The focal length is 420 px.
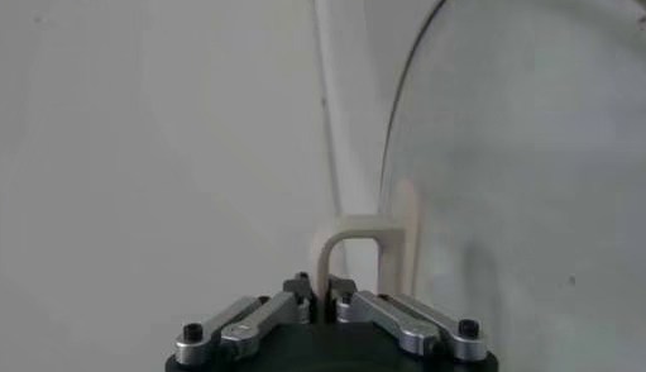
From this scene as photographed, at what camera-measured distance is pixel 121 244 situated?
0.500 meters

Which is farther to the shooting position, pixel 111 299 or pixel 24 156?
pixel 111 299

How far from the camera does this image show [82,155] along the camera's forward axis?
47.7cm

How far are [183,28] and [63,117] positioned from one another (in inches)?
6.92

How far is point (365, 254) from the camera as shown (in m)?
0.450

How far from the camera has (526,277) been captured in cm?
18.6

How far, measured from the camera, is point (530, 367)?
0.628 ft

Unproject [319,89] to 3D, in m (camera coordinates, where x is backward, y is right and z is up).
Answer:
(-0.514, -0.006, 0.119)

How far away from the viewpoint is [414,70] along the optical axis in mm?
261

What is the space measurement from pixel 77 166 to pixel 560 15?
1.647ft

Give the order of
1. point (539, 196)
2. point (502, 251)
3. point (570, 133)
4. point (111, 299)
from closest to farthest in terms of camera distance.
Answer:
point (570, 133), point (539, 196), point (502, 251), point (111, 299)

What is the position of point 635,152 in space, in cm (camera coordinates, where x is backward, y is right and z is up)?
(-12.7, 9.2, 1.0)

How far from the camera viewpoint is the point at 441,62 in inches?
8.95

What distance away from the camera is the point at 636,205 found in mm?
130

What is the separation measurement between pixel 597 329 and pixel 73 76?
52.8cm

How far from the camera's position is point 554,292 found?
6.68 inches

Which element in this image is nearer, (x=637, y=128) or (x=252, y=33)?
(x=637, y=128)

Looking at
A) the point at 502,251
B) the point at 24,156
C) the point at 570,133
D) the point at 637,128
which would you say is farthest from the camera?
the point at 24,156

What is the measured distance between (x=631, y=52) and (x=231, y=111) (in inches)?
16.91

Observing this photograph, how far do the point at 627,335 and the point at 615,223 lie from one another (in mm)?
37

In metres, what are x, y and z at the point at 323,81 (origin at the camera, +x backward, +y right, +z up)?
(-0.511, -0.001, 0.128)

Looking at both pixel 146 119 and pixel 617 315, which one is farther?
pixel 146 119

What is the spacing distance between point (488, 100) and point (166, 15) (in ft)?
1.354
